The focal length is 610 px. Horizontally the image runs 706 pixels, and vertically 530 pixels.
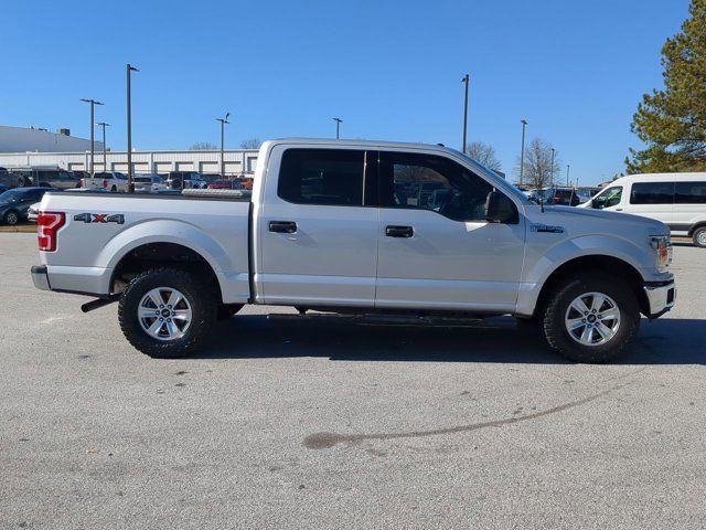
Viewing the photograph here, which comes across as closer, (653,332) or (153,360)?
(153,360)

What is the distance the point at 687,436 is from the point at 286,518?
9.47 feet

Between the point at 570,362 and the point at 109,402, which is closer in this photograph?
the point at 109,402

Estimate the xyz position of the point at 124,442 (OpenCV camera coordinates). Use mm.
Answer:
(-1523, 1178, 4039)

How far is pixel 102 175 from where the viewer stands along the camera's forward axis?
163 ft

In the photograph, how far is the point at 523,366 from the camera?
5883mm

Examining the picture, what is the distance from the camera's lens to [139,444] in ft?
13.1

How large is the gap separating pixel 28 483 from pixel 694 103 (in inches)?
1169

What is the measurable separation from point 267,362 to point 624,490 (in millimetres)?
3395

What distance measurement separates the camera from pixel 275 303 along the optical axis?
19.5ft

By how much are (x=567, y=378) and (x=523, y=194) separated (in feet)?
5.91

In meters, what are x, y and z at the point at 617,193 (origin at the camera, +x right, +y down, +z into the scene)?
(8.68, -2.34, 19.94)

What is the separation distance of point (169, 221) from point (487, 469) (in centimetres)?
371

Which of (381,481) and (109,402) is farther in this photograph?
(109,402)

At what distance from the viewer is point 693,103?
26.6 m

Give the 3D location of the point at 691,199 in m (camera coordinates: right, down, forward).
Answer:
(10.68, -2.07, 19.17)

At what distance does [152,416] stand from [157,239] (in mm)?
1916

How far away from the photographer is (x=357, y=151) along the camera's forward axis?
588 centimetres

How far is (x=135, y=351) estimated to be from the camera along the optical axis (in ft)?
20.4

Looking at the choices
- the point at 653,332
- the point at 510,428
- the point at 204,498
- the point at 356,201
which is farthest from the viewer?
the point at 653,332

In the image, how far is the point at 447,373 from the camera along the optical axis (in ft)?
18.3

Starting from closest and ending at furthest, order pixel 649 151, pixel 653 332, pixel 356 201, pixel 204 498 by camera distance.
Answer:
pixel 204 498 < pixel 356 201 < pixel 653 332 < pixel 649 151

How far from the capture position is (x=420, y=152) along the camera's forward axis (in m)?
5.88
